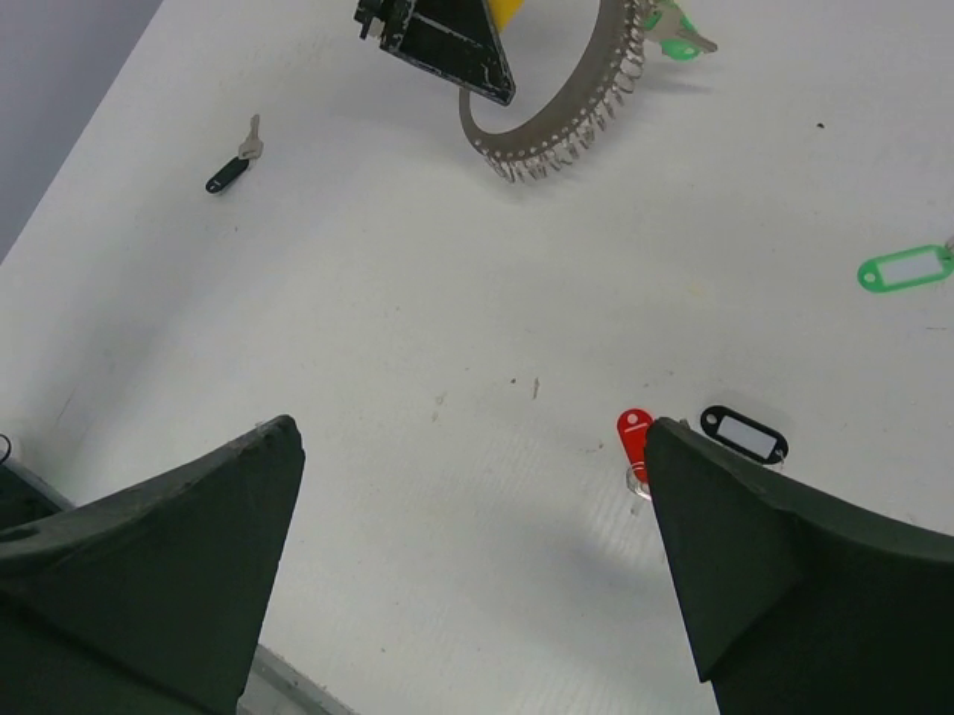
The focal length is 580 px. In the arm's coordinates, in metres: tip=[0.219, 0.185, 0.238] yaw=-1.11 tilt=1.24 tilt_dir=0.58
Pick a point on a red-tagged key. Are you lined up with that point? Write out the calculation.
Red-tagged key: at (634, 423)
Spot straight below the gripper: (595, 507)
Error right in the image: about 0.027 m
Error up in the image: about 0.049 m
Image right, in the arm's axes = (cos(yaw), sin(yaw)) = (cos(-1.11), sin(-1.11)) = (0.445, -0.896)
Image up, in the arm's axes = (-sin(yaw), cos(yaw)) = (0.896, 0.445)
Move = error right * image right + error up * image up = 0.027 * (0.445, -0.896) + 0.049 * (0.896, 0.445) = (0.056, -0.002) m
New position = tip + move = (0.219, 0.185) + (0.056, -0.002) = (0.275, 0.183) m
Length of the move = sqrt(0.056^2 + (-0.002)^2) = 0.056 m
Lined up (within 0.02 m)? 0.056 >= 0.02, so no
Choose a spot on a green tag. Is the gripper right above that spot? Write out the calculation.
Green tag: at (926, 264)
Spot straight below the gripper: (595, 507)
Error right in the image: about 0.198 m
Error up in the image: about 0.131 m
Image right, in the arm's axes = (cos(yaw), sin(yaw)) = (cos(-1.11), sin(-1.11)) = (0.445, -0.896)
Image up, in the arm's axes = (-sin(yaw), cos(yaw)) = (0.896, 0.445)
Move = error right * image right + error up * image up = 0.198 * (0.445, -0.896) + 0.131 * (0.896, 0.445) = (0.205, -0.119) m
New position = tip + move = (0.219, 0.185) + (0.205, -0.119) = (0.424, 0.066) m
Length of the move = sqrt(0.205^2 + (-0.119)^2) = 0.237 m
Lined up (within 0.02 m)? 0.237 >= 0.02, so no
